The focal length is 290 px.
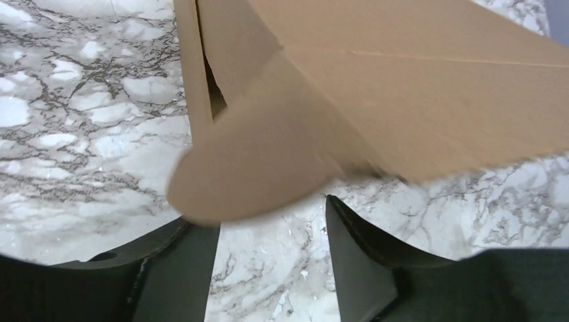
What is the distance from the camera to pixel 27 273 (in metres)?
0.040

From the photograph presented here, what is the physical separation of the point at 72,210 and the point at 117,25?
14.4 cm

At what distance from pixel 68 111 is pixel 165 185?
0.085 meters

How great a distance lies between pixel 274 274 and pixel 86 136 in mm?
191

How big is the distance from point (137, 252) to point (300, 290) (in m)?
0.230

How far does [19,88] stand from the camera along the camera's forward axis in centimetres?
19.6

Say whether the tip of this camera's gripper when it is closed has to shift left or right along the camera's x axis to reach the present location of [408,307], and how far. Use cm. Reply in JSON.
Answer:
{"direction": "right", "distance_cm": 3.1}

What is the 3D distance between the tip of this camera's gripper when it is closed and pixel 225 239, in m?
0.120

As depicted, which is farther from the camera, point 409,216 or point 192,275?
point 409,216

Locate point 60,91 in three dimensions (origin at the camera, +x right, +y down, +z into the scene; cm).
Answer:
(-16.3, -5.2, 20.6)

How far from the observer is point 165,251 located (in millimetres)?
79

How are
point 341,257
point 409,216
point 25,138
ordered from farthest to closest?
point 409,216 > point 25,138 > point 341,257

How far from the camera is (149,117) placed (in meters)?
0.231

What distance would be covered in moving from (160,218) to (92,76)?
0.119m

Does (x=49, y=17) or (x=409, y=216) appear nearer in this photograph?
(x=49, y=17)

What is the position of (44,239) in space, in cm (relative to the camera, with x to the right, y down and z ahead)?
(-16.5, 5.1, 19.6)

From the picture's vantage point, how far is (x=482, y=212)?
0.415m

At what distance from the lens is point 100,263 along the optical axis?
0.065 metres

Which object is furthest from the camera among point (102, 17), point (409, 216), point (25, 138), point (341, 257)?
point (409, 216)

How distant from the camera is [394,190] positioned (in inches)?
13.44

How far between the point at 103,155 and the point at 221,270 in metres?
0.130

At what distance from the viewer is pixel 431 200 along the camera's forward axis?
369 millimetres

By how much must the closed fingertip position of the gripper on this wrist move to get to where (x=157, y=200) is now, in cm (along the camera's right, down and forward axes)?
(-9.5, 1.0, 7.9)

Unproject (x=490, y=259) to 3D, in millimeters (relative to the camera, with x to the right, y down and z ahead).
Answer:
(25, 12, 35)

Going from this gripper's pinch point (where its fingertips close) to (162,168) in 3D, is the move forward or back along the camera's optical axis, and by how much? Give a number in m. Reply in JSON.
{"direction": "forward", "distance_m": 0.083}

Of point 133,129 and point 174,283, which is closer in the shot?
point 174,283

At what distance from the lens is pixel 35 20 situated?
20.3cm
